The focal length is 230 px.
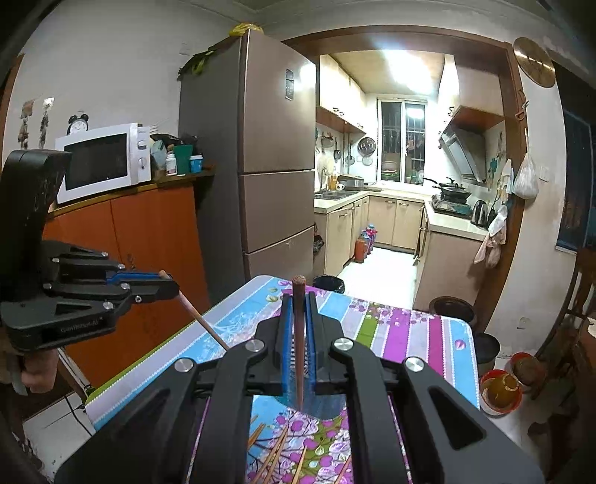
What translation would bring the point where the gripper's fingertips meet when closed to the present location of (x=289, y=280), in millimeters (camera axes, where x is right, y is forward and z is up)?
(-54, 1182, -159)

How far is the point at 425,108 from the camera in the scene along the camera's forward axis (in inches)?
100.71

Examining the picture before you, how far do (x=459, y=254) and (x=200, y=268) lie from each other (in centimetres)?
165.0

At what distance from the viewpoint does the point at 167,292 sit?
0.156 metres

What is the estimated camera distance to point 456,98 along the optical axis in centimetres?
108.7

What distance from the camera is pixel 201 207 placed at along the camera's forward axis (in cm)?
109.8

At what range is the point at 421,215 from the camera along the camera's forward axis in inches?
94.29

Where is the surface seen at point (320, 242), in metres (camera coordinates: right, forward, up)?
(0.176, 1.882, 0.028)

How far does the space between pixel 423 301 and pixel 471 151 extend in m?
1.415

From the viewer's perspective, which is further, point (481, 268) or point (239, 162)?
point (481, 268)

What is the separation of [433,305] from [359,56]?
93.17 inches

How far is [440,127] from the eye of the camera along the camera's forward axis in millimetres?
2081

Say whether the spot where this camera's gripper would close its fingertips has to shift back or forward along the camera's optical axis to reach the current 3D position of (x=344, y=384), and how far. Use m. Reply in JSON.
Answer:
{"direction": "back", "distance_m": 0.064}

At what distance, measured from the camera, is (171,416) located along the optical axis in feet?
0.140

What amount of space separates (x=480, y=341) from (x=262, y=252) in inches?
59.14

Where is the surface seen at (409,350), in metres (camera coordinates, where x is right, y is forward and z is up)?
(0.278, 0.485, -0.262)

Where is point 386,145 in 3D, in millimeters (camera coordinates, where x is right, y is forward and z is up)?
(1352, 3099, 1557)

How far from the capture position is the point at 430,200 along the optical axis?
2.410 meters

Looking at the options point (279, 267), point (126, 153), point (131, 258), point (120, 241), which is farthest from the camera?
point (279, 267)

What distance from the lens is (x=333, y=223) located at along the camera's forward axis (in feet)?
6.351

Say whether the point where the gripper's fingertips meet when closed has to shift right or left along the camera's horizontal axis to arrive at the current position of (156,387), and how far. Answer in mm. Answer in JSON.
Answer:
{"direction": "left", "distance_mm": 47}

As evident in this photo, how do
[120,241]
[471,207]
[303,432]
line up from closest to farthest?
1. [303,432]
2. [120,241]
3. [471,207]

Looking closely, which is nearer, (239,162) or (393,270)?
(239,162)

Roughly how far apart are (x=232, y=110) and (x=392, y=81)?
253.4 cm

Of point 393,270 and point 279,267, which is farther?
point 393,270

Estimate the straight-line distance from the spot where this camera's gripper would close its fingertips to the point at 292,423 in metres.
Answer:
0.349

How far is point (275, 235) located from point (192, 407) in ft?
3.509
